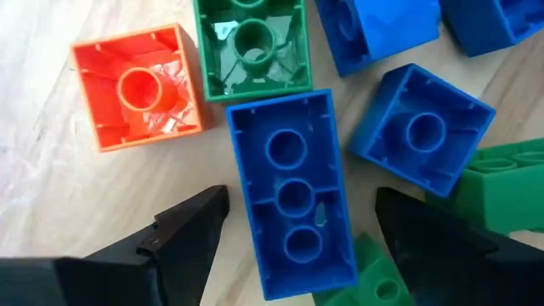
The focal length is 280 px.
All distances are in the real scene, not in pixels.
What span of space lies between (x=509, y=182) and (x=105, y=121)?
0.120 m

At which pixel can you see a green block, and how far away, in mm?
(251, 47), 92 mm

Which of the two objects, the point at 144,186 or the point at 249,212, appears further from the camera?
the point at 144,186

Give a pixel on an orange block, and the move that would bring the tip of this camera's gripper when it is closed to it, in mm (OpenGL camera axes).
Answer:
[136, 85], offset (-53, 41, 25)

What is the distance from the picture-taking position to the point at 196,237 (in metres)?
0.081

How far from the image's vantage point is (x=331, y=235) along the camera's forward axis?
90 millimetres

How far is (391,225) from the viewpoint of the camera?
0.094m

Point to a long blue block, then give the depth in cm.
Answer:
(292, 195), 8.4 cm

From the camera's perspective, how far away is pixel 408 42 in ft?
0.225

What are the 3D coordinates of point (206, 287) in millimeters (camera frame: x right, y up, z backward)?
(-27, -53, -109)

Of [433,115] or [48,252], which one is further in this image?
[48,252]

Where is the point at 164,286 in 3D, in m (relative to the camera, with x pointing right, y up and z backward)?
(-0.026, -0.031, -0.064)

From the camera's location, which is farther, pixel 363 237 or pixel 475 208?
pixel 363 237

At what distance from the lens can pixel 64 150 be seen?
99 millimetres

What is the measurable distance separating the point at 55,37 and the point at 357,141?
4.32 inches

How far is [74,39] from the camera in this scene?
0.093m

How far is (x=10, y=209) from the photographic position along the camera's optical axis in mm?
102

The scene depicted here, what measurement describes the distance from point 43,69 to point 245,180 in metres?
0.082

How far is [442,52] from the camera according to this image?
0.098 meters

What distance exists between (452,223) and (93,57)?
0.363ft
